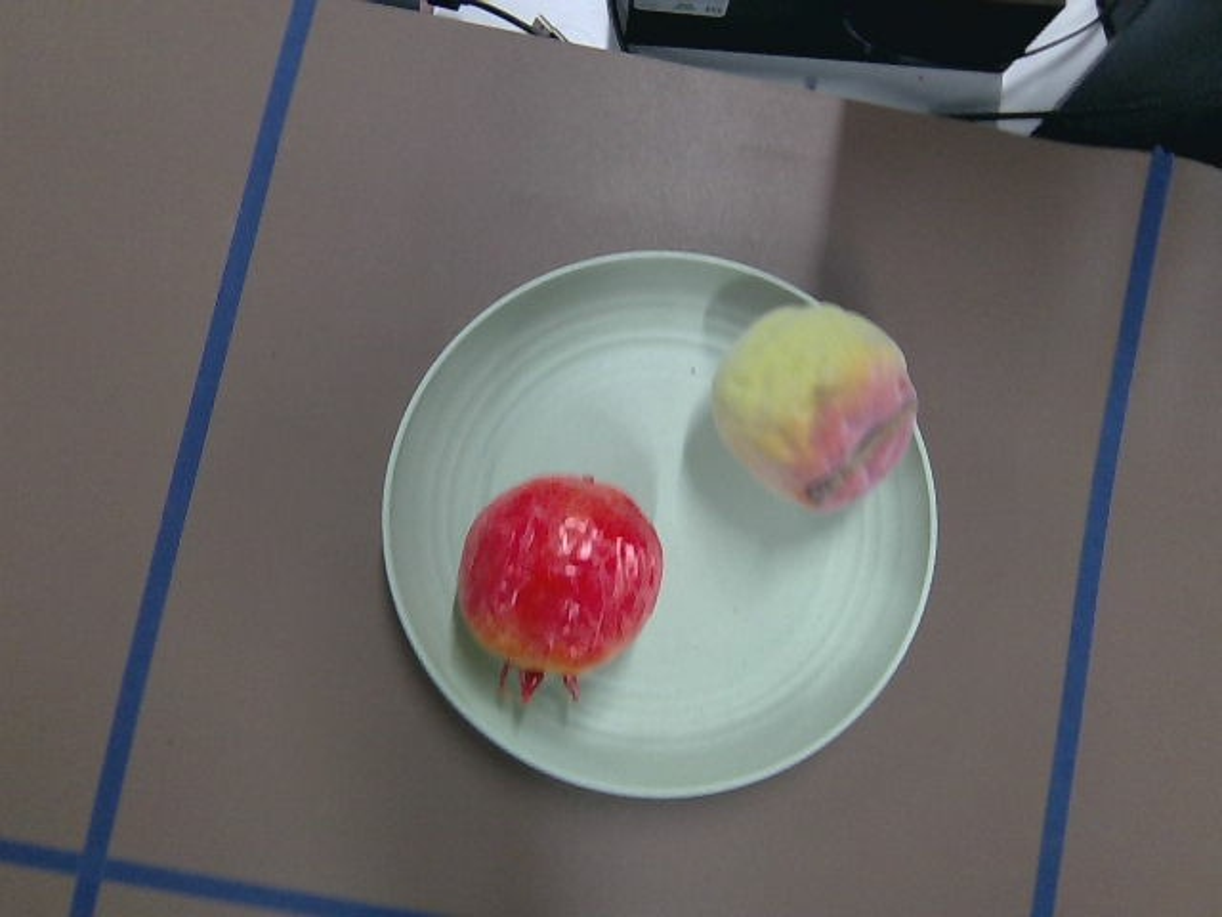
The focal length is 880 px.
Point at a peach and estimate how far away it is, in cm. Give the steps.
Position in the image: (812, 390)
Edge pixels: (746, 330), (889, 473)
Span in pixels = sqrt((889 - 746)^2 + (473 - 330)^2) = 202 px
True span: about 8.1 cm
Distance from the camera = focal length * true span / span in pixels = 880 * 8.1 / 202 = 35.3 cm
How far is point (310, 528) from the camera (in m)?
0.387
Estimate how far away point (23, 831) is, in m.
0.371
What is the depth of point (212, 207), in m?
0.398
